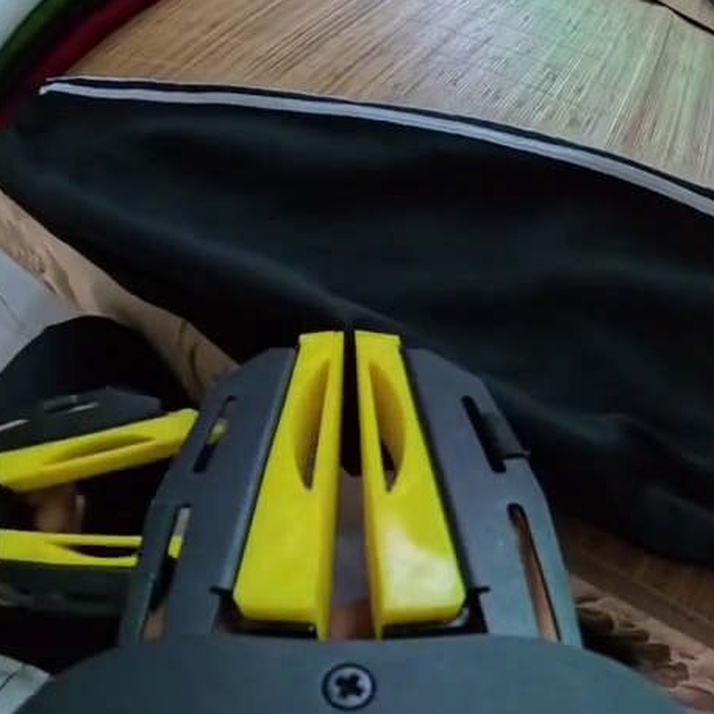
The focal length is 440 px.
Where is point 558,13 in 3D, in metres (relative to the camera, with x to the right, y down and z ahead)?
(0.310, -0.524, 0.503)

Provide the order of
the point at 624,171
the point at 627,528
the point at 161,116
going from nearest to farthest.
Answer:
1. the point at 627,528
2. the point at 624,171
3. the point at 161,116

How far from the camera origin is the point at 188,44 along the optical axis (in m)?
0.577

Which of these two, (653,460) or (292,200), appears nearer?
(653,460)

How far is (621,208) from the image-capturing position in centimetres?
32.4

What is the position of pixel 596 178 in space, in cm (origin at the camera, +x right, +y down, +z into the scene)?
(20.9, -15.5, 33.0)

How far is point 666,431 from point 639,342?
0.232 ft

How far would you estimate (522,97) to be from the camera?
17.15 inches

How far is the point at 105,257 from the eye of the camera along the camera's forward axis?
1.268ft

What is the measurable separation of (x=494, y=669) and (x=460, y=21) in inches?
27.84

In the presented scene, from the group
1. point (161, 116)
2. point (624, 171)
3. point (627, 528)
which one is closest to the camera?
point (627, 528)

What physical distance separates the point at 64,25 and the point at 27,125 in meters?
0.266

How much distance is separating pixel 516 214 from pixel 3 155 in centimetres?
71.4

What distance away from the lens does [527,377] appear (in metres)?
0.295

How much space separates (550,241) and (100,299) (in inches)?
18.35

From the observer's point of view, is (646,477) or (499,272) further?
(499,272)

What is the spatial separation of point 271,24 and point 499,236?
21.21 inches

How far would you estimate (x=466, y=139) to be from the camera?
0.355m

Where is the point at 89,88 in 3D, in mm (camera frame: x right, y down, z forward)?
(-397, -399, 503)

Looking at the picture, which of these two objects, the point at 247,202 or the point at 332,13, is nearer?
the point at 247,202

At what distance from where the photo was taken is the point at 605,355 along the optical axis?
0.292 m

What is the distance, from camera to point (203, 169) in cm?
40.6

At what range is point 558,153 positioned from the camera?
33.7cm
